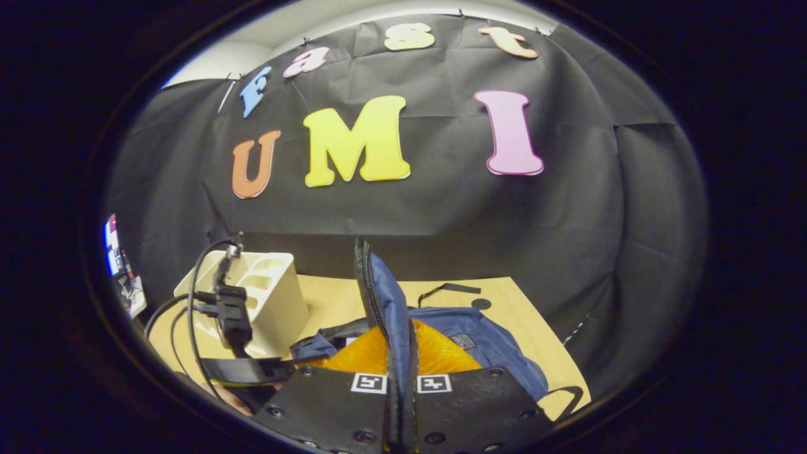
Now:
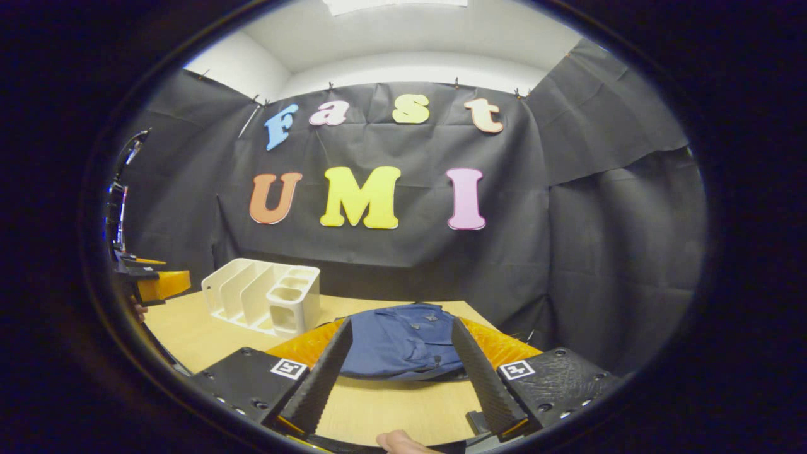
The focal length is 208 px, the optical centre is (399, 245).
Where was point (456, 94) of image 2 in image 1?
[465, 23]
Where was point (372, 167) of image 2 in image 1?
[363, 101]
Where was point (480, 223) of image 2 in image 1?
[536, 166]
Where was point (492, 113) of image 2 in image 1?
[518, 41]
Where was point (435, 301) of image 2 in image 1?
[472, 279]
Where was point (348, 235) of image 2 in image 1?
[343, 195]
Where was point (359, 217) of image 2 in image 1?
[353, 168]
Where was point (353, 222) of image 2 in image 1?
[346, 176]
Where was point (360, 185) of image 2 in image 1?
[350, 126]
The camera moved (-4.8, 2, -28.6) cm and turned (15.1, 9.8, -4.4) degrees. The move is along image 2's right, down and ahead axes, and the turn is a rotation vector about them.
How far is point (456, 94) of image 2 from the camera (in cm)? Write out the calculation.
In image 1: (465, 23)
Lens distortion: too large to triangulate
Depth ≈ 89.5 cm
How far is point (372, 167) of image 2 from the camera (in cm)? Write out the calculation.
In image 1: (363, 101)
Lens distortion: too large to triangulate
Depth ≈ 89.3 cm
